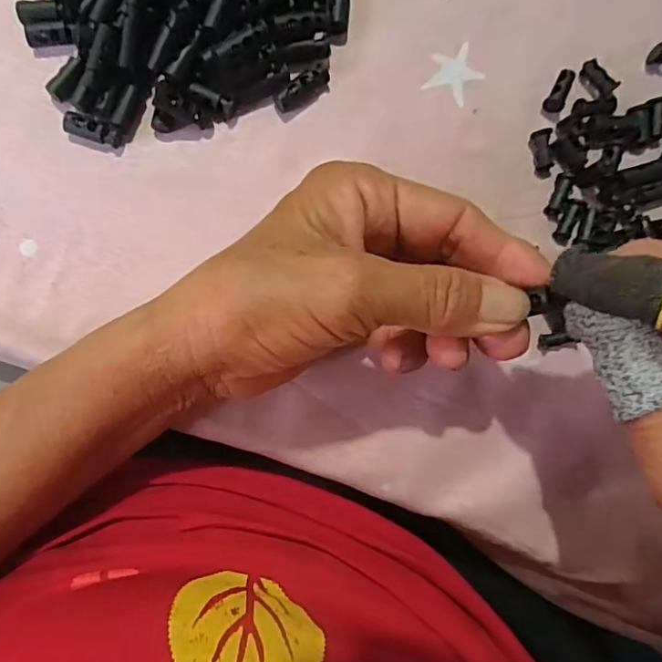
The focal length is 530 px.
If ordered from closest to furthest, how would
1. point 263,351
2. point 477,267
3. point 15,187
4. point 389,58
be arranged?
1. point 263,351
2. point 477,267
3. point 15,187
4. point 389,58

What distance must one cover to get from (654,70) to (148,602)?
0.304 metres

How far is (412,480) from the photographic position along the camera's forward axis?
242 mm

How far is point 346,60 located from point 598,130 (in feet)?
0.366

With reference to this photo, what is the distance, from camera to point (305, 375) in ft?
0.778

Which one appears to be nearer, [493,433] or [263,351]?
[263,351]

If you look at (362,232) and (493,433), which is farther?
(493,433)

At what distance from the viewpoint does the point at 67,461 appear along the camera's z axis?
7.43 inches

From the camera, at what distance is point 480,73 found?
0.258 m

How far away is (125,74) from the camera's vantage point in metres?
0.228

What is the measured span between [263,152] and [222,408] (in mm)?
115

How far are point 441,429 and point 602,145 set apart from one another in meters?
0.138

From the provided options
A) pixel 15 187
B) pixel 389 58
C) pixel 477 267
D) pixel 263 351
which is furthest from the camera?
pixel 389 58

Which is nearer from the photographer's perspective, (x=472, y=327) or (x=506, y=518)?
(x=472, y=327)

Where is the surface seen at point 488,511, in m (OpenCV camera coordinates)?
(0.067, 0.082, 0.246)

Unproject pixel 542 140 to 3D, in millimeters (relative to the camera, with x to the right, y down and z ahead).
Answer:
(86, -79, 257)

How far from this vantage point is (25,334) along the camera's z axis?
22.3 centimetres

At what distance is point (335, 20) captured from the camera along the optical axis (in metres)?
0.244

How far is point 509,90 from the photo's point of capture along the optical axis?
0.260m

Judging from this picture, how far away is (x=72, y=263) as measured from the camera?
0.230 meters

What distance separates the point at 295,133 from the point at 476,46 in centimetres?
8.6

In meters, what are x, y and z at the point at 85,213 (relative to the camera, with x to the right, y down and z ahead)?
(-0.113, -0.052, 0.231)

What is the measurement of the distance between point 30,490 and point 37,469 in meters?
0.011
